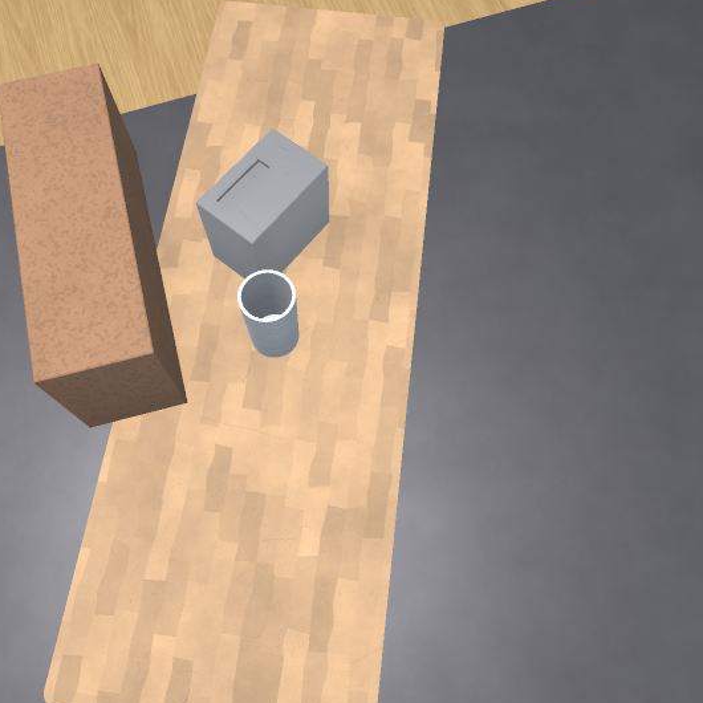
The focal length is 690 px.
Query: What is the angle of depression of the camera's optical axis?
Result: 68 deg
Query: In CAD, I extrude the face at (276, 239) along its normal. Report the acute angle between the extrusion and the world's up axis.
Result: 90 deg
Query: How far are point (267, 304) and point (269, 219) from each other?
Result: 6.6 centimeters
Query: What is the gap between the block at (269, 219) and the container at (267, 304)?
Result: 1.8 centimeters
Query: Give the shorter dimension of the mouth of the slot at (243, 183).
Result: 1.1 centimeters
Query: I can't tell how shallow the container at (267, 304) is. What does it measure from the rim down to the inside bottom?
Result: 6.4 centimeters
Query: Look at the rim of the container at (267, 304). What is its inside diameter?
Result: 3.4 centimeters
